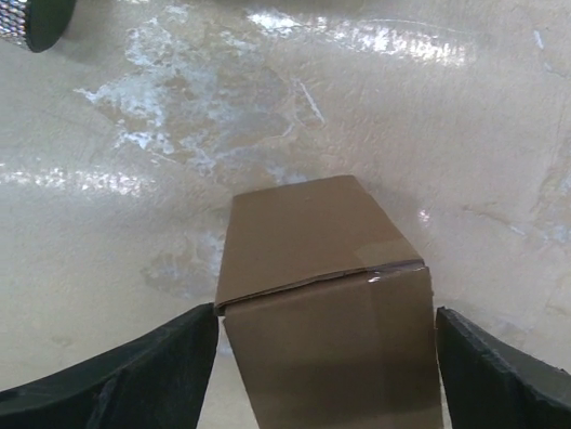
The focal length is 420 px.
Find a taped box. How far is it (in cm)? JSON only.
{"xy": [324, 297], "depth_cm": 11.8}
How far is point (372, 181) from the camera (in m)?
0.215
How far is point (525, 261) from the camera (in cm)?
25.3
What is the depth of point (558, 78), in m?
0.212
